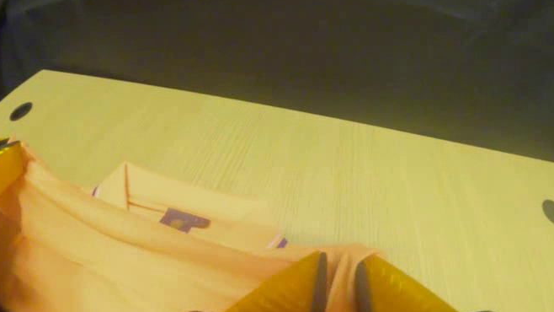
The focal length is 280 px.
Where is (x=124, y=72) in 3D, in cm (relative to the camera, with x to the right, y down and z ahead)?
(-25.7, -14.1, 36.2)

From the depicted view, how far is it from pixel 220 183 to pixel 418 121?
264 mm

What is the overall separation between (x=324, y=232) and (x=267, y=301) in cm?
13.0

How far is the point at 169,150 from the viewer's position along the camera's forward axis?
0.277m

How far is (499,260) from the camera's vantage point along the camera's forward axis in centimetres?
17.4

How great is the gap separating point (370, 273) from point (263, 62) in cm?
28.6

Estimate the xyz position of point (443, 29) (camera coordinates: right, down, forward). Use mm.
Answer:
(178, -162, 225)

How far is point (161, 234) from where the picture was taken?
0.616 ft

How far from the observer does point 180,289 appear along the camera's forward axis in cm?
15.6

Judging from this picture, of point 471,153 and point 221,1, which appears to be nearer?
point 221,1

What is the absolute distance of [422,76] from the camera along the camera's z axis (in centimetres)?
27.4

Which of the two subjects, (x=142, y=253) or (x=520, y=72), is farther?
(x=520, y=72)

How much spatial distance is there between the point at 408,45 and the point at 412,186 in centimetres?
18.2

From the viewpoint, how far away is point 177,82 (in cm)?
36.0

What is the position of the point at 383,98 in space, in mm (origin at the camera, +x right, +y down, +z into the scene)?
(132, -82, 310)

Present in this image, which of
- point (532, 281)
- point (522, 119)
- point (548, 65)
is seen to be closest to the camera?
point (532, 281)

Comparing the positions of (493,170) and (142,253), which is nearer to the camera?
(142,253)

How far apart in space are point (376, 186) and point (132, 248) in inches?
9.26

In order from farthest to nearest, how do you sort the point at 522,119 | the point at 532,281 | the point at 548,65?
the point at 522,119 > the point at 548,65 > the point at 532,281

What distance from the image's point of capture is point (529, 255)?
0.170 metres

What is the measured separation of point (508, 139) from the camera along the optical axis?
11.72 inches

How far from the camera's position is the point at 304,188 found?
0.251m

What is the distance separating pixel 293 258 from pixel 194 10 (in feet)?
1.056
